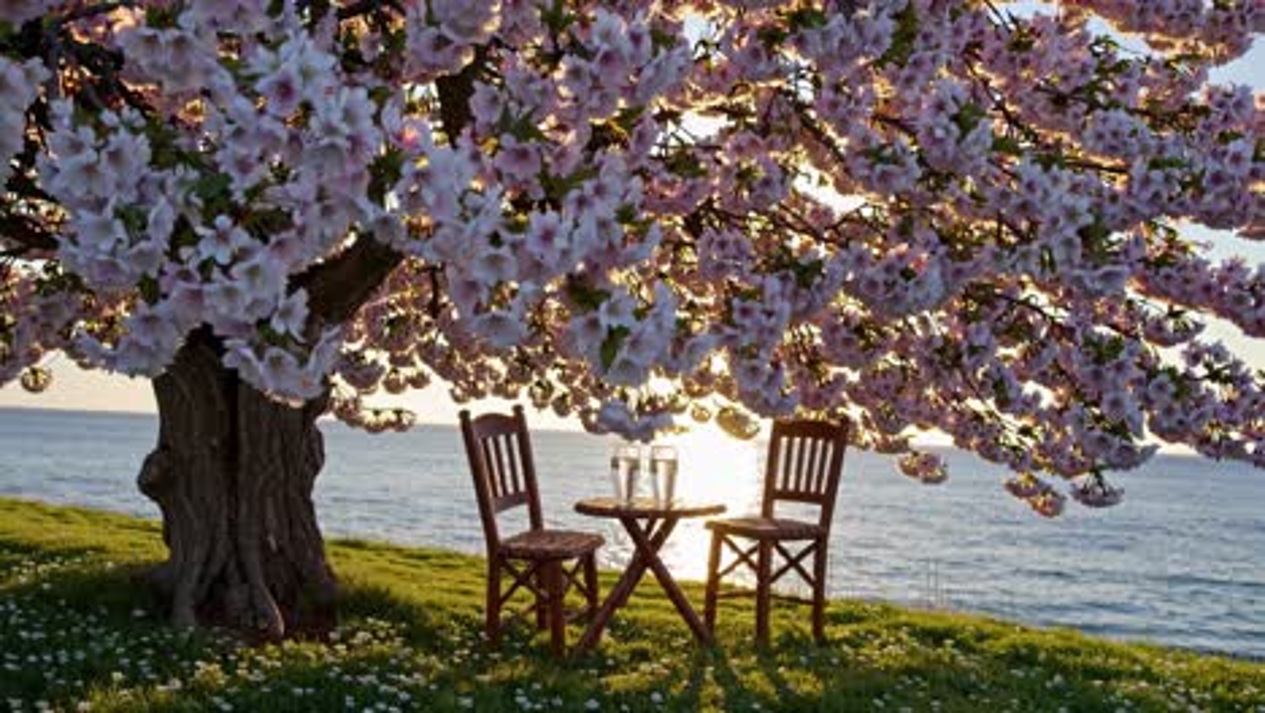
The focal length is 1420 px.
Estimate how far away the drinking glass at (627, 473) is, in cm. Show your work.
Opposite edges: (625, 443), (625, 504)
Real span ≈ 37.1 cm
Span in pixels = 504 − 443 = 61 px
Depth = focal length × real span / span in pixels = 1420 × 37.1 / 61 = 863.6 cm
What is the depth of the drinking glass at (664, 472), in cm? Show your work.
Opposite edges: (664, 445), (664, 508)
Real span ≈ 38.8 cm
Span in pixels = 508 − 445 = 63 px
Depth = focal length × real span / span in pixels = 1420 × 38.8 / 63 = 874.5 cm
